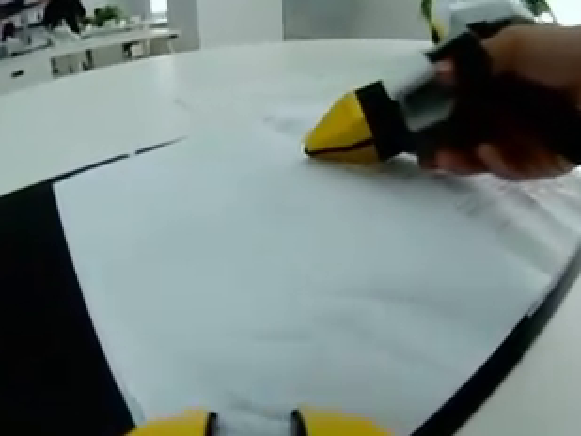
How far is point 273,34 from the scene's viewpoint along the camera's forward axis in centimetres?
294.1

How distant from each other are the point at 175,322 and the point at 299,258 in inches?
2.69

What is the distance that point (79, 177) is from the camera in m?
0.290

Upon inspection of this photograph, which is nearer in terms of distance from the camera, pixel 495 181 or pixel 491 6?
pixel 491 6

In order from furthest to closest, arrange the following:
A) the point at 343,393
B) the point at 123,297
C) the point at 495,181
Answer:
the point at 495,181
the point at 123,297
the point at 343,393

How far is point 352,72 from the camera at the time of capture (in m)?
0.659

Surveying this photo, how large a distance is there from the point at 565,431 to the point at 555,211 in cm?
16.1

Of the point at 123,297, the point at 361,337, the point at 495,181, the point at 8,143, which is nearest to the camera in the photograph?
the point at 361,337

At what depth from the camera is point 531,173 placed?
0.220 meters

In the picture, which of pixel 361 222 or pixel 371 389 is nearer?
pixel 371 389

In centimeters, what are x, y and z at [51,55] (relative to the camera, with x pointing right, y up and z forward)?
(-134.3, 95.6, 183.2)

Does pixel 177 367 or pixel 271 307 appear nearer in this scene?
pixel 177 367

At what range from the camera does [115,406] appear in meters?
0.121

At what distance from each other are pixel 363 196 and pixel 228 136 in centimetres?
15.0

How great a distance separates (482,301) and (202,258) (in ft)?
0.451

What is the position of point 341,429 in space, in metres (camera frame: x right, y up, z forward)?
(0.015, -0.057, 0.096)

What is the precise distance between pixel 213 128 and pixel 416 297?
0.852 feet

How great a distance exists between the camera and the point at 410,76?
21.7 centimetres

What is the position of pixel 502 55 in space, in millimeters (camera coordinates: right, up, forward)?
(126, 95, 194)

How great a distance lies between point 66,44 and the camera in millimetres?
2384

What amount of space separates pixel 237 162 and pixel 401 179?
0.119 m

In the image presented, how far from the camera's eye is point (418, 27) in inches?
102.04

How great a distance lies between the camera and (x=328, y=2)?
3.140 meters
